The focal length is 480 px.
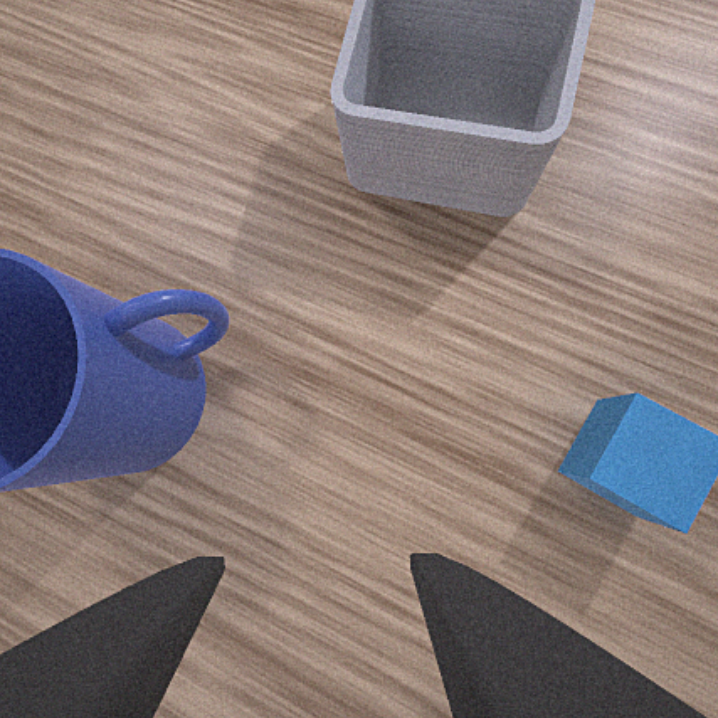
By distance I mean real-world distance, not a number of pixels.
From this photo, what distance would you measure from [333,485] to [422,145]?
172 mm

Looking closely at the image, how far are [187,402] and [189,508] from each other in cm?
6.0

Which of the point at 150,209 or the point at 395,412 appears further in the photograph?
the point at 150,209

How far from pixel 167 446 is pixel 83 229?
5.87 inches

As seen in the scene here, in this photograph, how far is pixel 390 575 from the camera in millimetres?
243

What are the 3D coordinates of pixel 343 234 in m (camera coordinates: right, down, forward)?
(-0.009, -0.070, 0.274)

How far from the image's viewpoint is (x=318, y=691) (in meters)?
0.237

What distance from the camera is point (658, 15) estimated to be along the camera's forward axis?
0.278 meters

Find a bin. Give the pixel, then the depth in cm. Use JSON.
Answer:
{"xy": [459, 71], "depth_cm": 27.5}

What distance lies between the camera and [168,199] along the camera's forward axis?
287 millimetres

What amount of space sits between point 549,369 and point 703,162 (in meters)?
0.139

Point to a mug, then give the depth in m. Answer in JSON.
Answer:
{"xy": [15, 370], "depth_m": 0.239}

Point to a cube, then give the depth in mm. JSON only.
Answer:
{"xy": [646, 459], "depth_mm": 202}

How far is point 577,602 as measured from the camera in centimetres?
23.4

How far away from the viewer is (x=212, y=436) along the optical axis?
0.859ft

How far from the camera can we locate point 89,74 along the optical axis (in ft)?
1.003

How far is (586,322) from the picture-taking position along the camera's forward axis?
255mm

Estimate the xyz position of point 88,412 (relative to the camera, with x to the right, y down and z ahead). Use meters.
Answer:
(-0.097, 0.019, 0.169)
